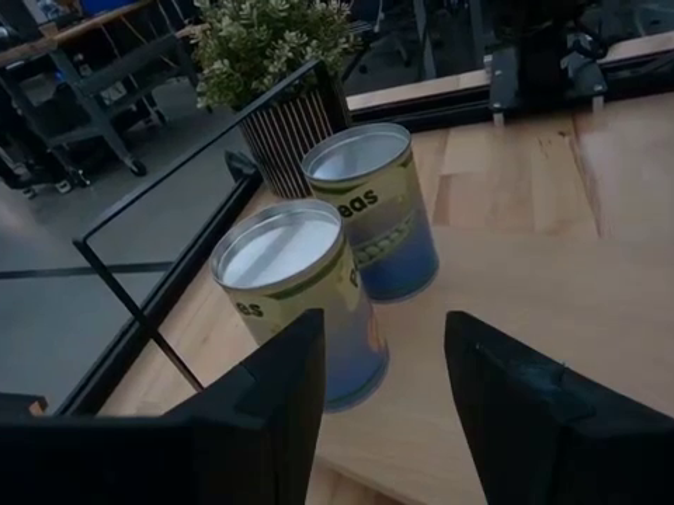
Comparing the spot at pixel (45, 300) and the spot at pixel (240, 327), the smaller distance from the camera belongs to the spot at pixel (240, 327).
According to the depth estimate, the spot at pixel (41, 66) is 3.2 m from the camera.
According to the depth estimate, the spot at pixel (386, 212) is 0.3 m from the camera.
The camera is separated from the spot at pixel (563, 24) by 0.5 m.
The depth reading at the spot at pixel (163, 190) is 3.0 m.
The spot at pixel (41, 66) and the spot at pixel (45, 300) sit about 1.9 m from each other.
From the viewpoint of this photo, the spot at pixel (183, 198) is 2.8 m away.
